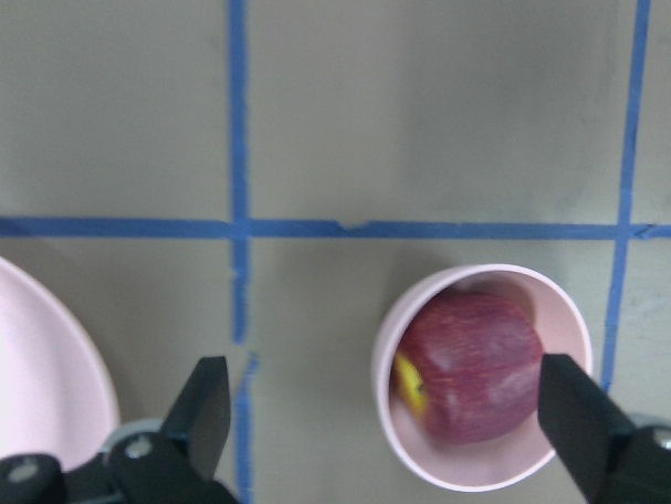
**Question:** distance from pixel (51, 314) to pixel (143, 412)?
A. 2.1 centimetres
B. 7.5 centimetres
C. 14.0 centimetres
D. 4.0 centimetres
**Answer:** B

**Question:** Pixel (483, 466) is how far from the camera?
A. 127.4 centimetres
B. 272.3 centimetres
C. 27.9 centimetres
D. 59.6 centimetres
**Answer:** C

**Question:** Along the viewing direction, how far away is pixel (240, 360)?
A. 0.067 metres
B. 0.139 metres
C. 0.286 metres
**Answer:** C

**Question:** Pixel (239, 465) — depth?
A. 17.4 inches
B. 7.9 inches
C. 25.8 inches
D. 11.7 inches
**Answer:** D

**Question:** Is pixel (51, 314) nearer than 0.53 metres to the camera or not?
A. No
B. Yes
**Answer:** B

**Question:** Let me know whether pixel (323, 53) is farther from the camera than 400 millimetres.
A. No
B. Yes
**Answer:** A

